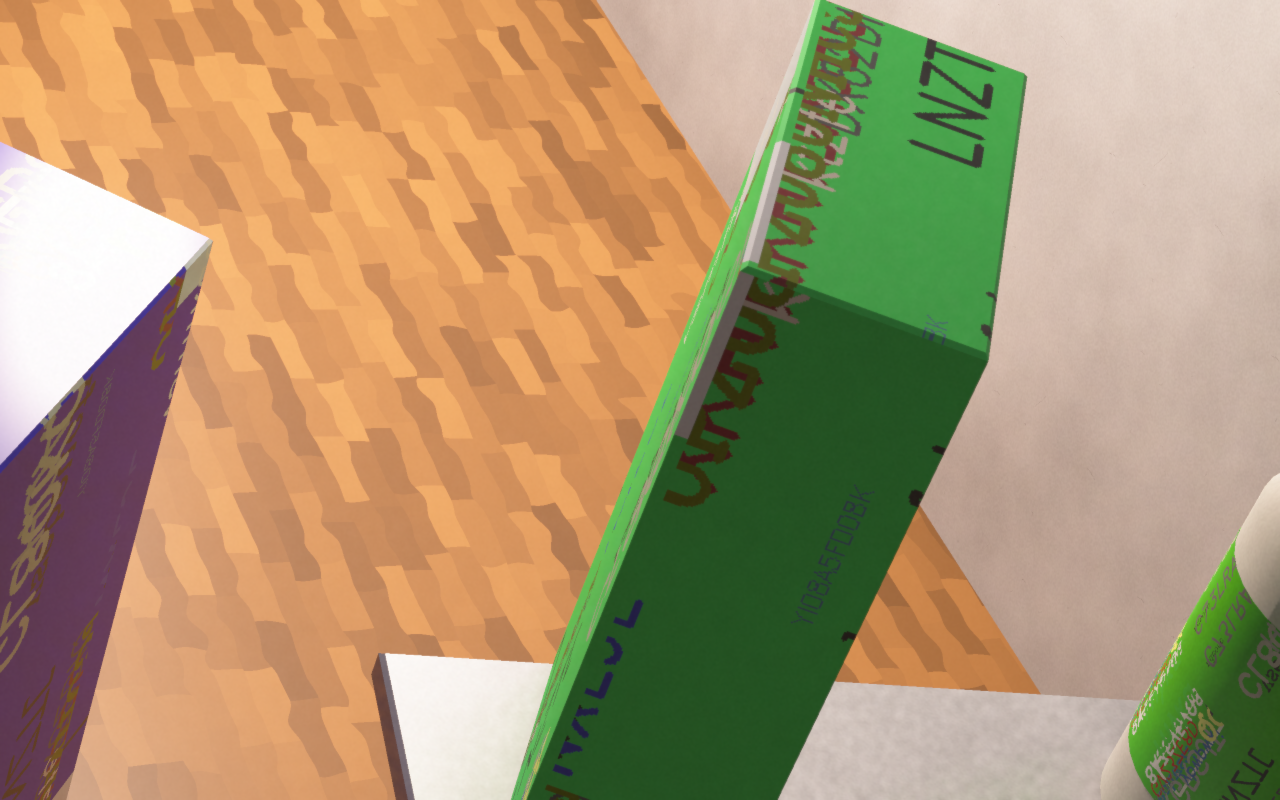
Query: What's the distance to the point at <97, 344> from the camera position? Answer in centimeters. Leave out the unit.
Result: 54.6
Query: Let me know the depth of the point at <736, 170>. Answer in centimeters. Leave out the unit.
Result: 103.1
Query: closest to cam between the point at <975, 471> and the point at <105, 600>?
Result: point at <105, 600>
Query: Along the viewing direction, how far away is the point at <128, 67>? Answer in centimeters. Leave out the unit.
Result: 98.9
Query: Depth of the point at <85, 623> from the viewer? Answer in centimeters. Leave out the unit.
Result: 62.4
Query: i need the depth for the point at <711, 426>
Answer in centimeters. Leave out the unit.
Result: 42.6
Query: how far between the point at <975, 471> and the point at <128, 67>
Answer in centimeters. Leave out the unit.
Result: 32.6
